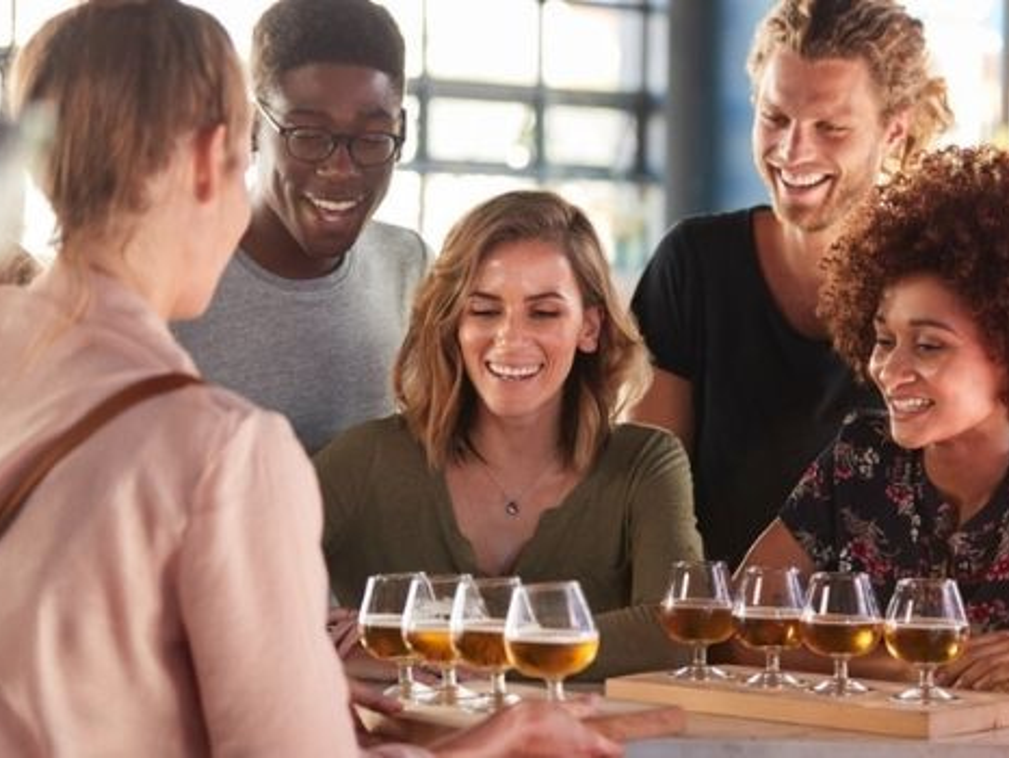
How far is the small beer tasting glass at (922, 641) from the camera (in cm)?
242.4
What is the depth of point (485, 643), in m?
2.332
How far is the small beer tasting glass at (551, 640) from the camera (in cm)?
225.8
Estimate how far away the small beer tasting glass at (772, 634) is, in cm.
252.0
